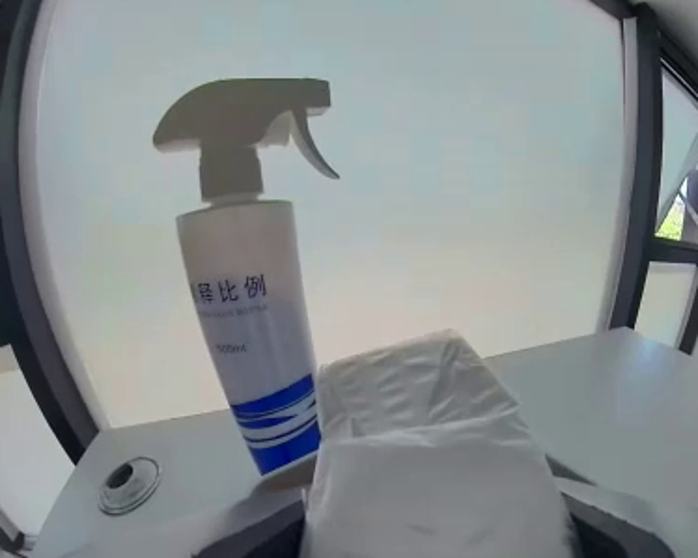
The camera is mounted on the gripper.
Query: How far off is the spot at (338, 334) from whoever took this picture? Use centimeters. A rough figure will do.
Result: The spot at (338, 334) sits about 66 centimeters away.
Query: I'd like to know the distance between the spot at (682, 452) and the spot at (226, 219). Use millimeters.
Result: Close to 363 millimeters.
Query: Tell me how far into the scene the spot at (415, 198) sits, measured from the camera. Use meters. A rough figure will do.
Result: 0.62 meters.
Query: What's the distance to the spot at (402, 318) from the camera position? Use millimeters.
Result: It's 669 millimeters away.
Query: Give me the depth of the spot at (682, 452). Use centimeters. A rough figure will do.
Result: Close to 9 centimeters.
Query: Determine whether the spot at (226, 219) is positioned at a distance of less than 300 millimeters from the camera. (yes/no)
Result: Yes.
